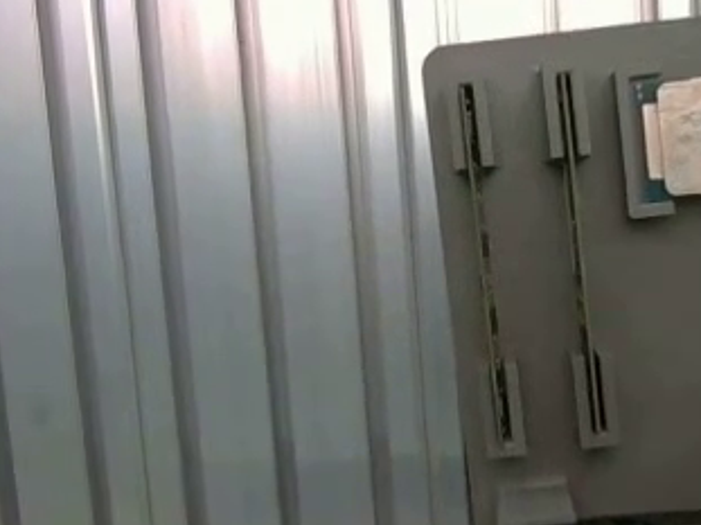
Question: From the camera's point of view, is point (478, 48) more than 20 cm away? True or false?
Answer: True

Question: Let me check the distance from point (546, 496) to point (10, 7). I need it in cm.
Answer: Around 29 cm

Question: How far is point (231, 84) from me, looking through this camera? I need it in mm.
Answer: Around 372 mm

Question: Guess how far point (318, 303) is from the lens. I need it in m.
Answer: Around 0.37 m

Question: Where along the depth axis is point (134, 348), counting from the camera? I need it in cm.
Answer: Around 38 cm

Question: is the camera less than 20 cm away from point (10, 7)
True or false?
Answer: False

